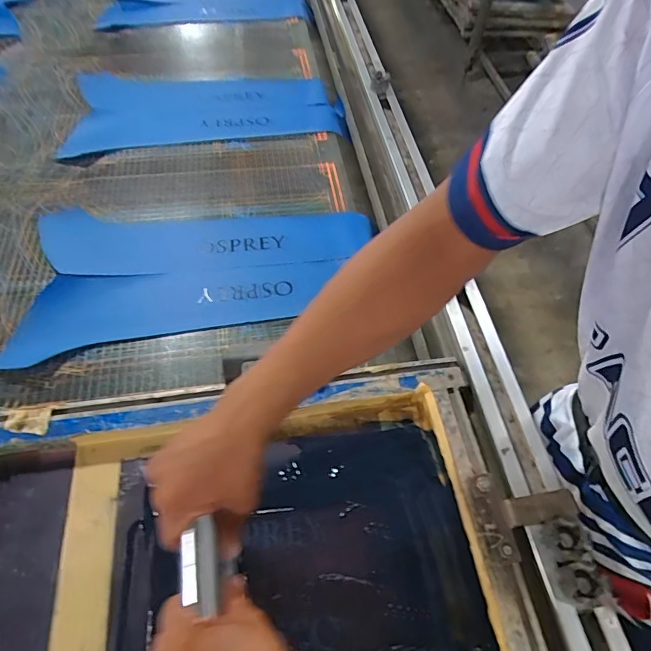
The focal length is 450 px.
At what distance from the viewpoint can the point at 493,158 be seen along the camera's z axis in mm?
272

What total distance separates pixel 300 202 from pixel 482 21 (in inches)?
60.56

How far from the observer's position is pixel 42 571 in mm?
408

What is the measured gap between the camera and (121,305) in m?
0.577

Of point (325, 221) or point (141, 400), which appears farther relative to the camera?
point (325, 221)

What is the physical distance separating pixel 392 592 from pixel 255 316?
0.337 m

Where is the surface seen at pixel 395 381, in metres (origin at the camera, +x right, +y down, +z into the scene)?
(0.077, 0.062, 0.502)

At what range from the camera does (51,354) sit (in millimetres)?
523

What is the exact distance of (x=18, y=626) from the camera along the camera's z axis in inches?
15.18

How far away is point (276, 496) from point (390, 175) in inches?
19.90

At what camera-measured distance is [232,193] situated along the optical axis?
69.5 centimetres

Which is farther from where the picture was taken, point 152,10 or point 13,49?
point 152,10

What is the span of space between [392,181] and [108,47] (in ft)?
2.438

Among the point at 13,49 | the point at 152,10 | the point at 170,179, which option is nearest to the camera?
the point at 170,179

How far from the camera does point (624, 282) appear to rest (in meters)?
0.274

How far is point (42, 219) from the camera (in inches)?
25.98

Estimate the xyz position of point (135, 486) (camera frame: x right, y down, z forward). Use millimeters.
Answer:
(-191, 162, 455)

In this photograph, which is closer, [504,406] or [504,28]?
[504,406]

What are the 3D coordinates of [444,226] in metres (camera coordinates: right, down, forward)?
(0.083, -0.070, 0.318)

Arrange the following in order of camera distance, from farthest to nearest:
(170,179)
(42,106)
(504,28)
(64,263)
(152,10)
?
(504,28) > (152,10) > (42,106) > (170,179) > (64,263)

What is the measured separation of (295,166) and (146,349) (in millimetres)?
384

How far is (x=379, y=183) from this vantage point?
2.298ft

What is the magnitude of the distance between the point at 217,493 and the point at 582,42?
1.171 feet
